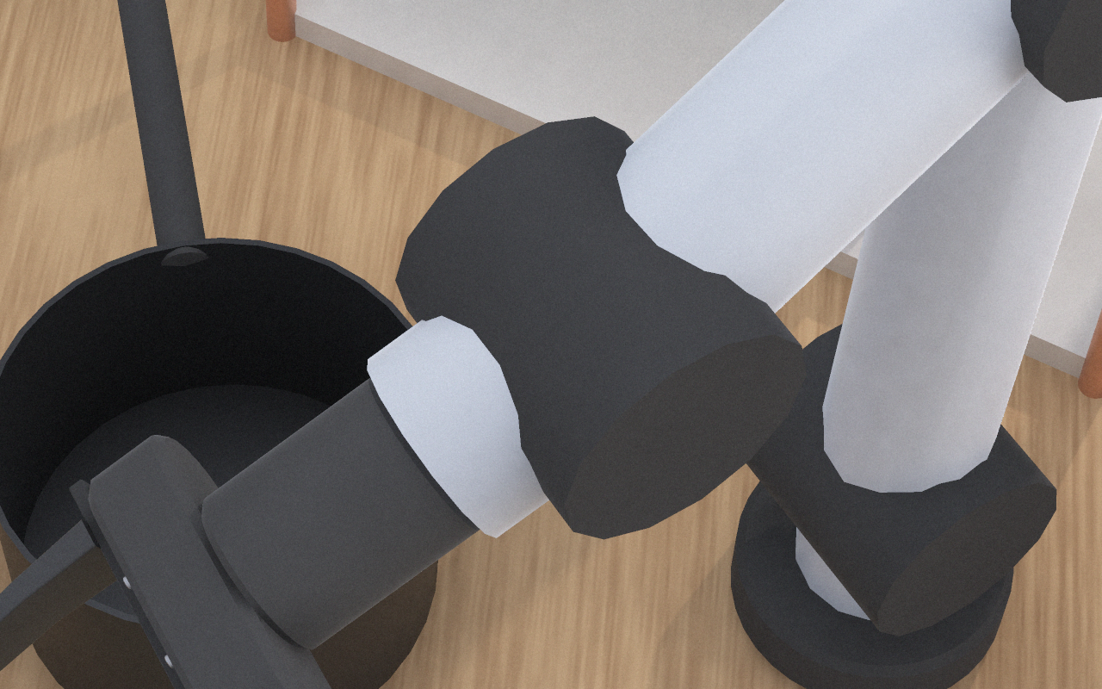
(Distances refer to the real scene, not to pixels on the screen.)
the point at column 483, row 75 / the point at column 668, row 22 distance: 0.10 meters.
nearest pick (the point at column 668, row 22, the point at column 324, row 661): The point at column 324, row 661.
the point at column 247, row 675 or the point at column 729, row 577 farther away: The point at column 729, row 577.
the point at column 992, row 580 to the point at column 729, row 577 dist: 0.13 meters.
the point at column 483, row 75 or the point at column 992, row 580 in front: The point at column 992, row 580.
